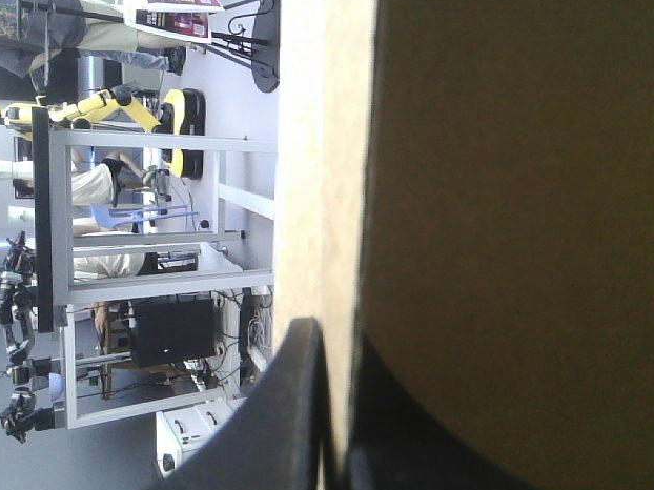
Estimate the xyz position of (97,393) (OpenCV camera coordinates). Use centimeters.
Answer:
(-145.8, 94.3, 336.9)

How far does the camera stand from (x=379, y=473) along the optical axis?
6.4 cm

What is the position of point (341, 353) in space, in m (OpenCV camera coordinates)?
(0.003, 0.020, 0.096)

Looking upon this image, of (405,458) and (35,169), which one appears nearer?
(405,458)

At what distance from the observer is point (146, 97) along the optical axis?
12.448ft

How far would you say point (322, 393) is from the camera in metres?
0.10

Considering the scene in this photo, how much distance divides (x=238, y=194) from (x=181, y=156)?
1.00m

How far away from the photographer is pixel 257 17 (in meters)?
2.44

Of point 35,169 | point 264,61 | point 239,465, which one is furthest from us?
point 264,61

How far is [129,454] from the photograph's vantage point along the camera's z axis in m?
3.24

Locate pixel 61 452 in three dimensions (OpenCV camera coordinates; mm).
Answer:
(-1566, 1223, 3149)

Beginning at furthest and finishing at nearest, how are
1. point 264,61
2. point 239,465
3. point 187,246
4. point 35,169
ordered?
1. point 187,246
2. point 264,61
3. point 35,169
4. point 239,465

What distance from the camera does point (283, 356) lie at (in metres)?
0.10

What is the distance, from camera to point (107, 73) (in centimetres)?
401.2

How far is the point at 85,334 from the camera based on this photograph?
3.62 metres

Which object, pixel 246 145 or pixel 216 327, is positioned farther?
pixel 216 327

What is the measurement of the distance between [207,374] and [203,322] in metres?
0.52

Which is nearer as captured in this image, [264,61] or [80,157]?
[264,61]

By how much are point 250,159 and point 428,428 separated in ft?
9.35

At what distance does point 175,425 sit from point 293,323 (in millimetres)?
2709

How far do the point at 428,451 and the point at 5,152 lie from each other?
13.679 feet

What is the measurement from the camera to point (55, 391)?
2981 millimetres

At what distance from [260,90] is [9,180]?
1915mm
